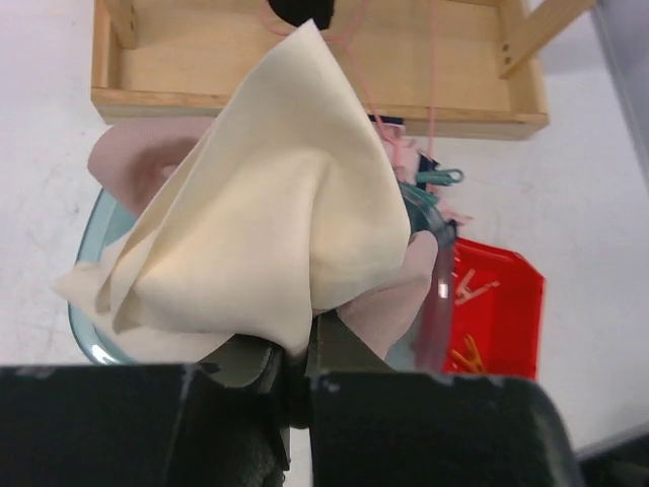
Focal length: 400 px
If I drew a straight line from the spot at pixel column 405, row 69 to the spot at pixel column 32, row 143, how long would it be (cm)?
Answer:
47.1 centimeters
the depth at the spot at pixel column 343, row 360 (cm)?
Answer:
8.0 centimeters
Distance between the spot at pixel column 297, row 309 and the spot at pixel column 343, row 360 please
Measure in cm.
Answer:
2.2 centimeters
Kindly provide the distance between the spot at pixel column 447, row 297 and the spot at pixel column 222, row 235. Measure in cm.
Answer:
36.3 centimeters
Let me know the depth of the spot at pixel column 297, row 309. Measure in cm.
Answer:
9.8 centimeters
I'd like the distance from the camera to the spot at pixel column 222, row 235. Measure in cm.
Answer:
10.5 centimeters
What's the range from the camera to the spot at pixel column 447, row 297 (cm)?
Answer:
42.6 centimeters
Pick the nearer of the spot at pixel column 16, row 291 and the spot at pixel column 405, row 69.
Answer:
The spot at pixel column 16, row 291
